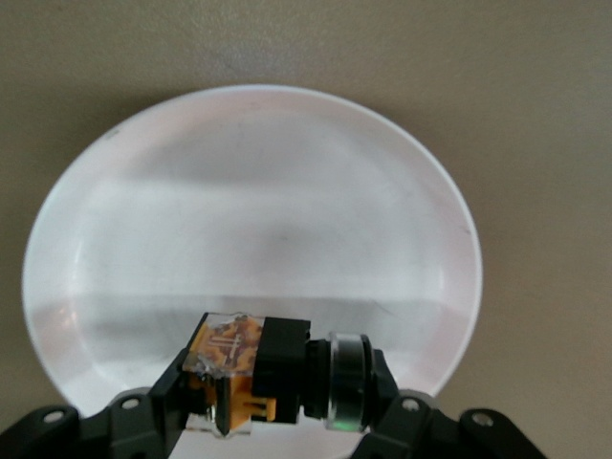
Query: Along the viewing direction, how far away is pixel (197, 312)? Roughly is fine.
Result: 6 inches
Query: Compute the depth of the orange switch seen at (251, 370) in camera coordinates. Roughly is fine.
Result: 5 inches
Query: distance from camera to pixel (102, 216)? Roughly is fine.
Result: 5 inches
